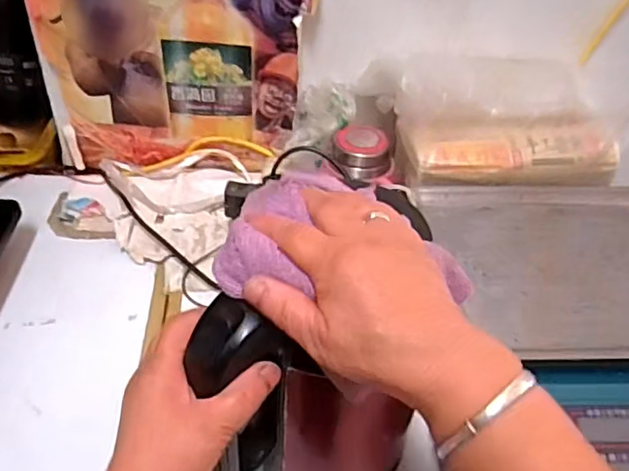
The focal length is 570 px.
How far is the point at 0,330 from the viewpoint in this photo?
23.17 inches

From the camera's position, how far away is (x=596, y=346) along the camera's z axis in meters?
0.500

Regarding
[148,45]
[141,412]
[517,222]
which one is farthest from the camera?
[148,45]

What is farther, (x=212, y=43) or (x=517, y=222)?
(x=212, y=43)

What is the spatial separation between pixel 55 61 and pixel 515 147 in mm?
585

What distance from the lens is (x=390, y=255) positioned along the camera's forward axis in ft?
0.977

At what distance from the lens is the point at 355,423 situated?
1.481ft

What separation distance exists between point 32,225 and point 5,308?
0.132 m

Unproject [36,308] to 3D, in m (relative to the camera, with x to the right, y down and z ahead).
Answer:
(-0.306, 0.080, 0.616)

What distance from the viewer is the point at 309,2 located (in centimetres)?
67.0

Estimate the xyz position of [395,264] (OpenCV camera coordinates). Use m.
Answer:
(0.042, 0.015, 0.294)

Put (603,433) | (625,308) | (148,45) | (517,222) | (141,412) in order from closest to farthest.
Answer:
(141,412) < (603,433) < (625,308) < (517,222) < (148,45)

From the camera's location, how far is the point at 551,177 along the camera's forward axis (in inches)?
26.81

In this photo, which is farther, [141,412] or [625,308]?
[625,308]

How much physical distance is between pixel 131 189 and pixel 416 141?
0.384m

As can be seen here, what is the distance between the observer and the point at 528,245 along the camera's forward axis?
1.938 ft

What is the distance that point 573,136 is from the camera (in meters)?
0.693

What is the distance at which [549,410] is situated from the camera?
0.880 ft

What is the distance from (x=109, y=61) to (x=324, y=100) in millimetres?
282

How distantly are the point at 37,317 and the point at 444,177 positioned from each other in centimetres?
48.8

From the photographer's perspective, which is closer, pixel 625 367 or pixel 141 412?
pixel 141 412

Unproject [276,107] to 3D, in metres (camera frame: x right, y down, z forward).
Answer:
(-0.053, -0.177, 0.787)

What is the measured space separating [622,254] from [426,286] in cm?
38.5
